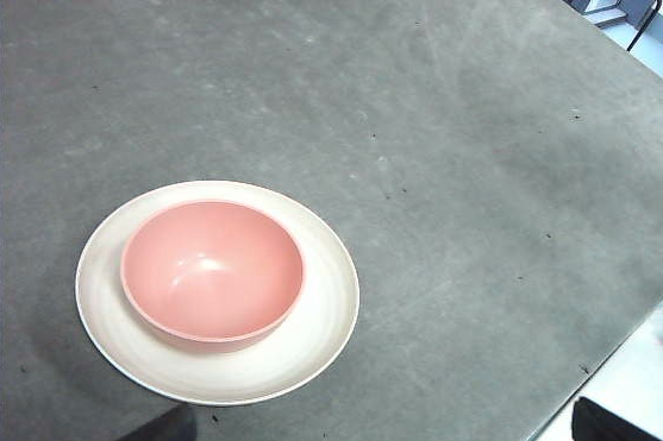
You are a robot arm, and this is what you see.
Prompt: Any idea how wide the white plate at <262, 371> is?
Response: 20.5 centimeters

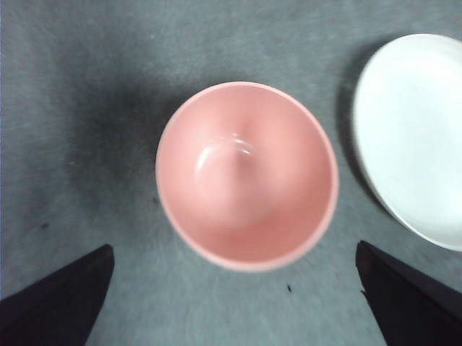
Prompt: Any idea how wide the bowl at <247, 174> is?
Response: 12.3 centimeters

